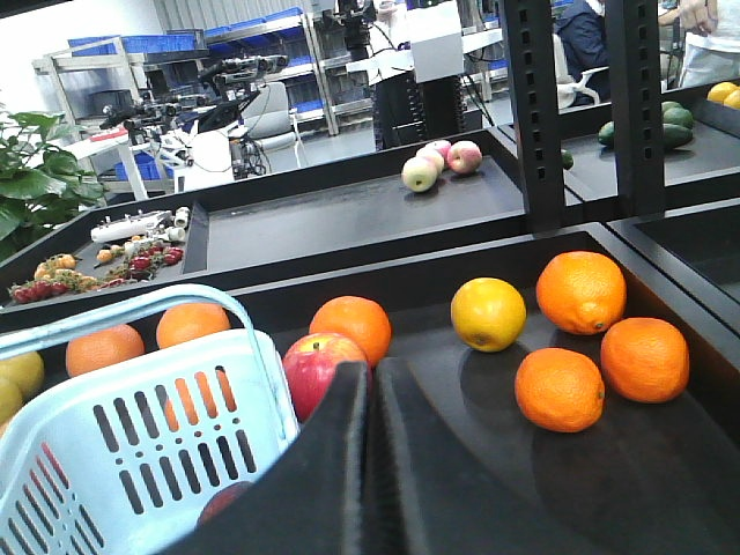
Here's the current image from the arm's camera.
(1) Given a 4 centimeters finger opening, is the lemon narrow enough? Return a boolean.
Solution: false
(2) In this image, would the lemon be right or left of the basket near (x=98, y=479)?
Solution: right
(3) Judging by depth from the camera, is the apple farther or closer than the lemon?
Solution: farther
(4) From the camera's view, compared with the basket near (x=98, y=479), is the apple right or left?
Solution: right
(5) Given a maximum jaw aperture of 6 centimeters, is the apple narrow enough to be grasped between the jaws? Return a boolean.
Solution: false
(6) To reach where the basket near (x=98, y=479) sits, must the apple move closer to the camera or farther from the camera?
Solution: closer
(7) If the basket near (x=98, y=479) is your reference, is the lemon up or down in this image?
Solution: up
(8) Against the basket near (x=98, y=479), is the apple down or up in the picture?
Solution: up
